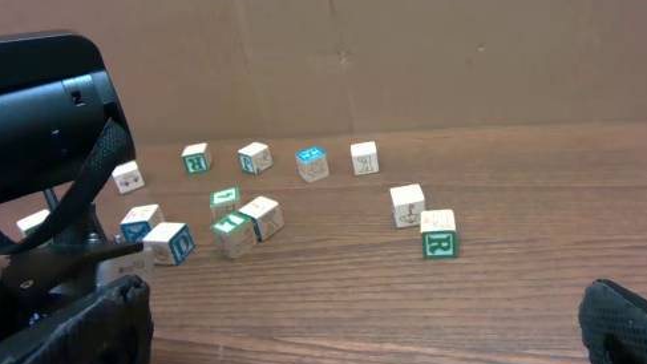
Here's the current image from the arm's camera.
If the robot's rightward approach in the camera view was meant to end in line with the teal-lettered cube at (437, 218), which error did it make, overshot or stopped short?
stopped short
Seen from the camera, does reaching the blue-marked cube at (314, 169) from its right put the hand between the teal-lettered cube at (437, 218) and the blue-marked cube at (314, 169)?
yes
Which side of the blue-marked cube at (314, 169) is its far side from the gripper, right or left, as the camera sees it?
left
